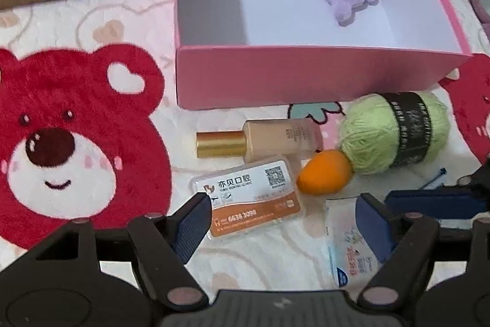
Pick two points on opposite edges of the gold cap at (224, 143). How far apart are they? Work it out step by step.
Actual span ≈ 4.5 cm
Opposite edges: (196, 145), (246, 143)
Apparent span = √((246 − 196)² + (145 − 143)²) = 50 px
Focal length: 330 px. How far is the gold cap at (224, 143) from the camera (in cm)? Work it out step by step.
Depth = focal length × actual span / apparent span = 330 × 4.5 / 50 = 29.7 cm
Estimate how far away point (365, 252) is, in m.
0.28
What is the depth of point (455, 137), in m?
0.38
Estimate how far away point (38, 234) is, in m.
0.22
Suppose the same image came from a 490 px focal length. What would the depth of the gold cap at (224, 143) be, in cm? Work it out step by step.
Depth = focal length × actual span / apparent span = 490 × 4.5 / 50 = 44.1 cm
